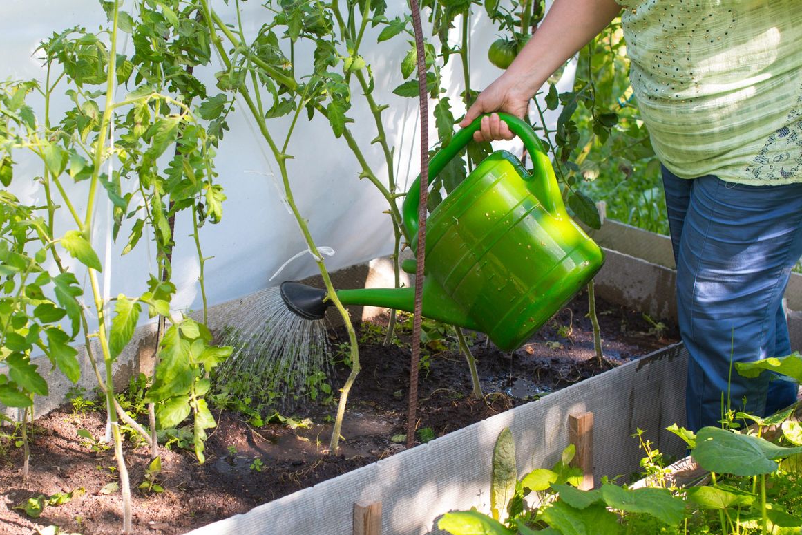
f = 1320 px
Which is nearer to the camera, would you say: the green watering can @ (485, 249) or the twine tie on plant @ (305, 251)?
The green watering can
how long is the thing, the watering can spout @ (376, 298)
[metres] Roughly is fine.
Approx. 0.30m
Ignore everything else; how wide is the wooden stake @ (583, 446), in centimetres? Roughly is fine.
Approx. 4cm
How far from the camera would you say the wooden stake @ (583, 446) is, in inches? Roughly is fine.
Approx. 81in
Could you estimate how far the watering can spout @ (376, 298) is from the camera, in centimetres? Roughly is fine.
Approx. 208cm
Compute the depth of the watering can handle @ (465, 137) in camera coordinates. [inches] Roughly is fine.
Approx. 80in
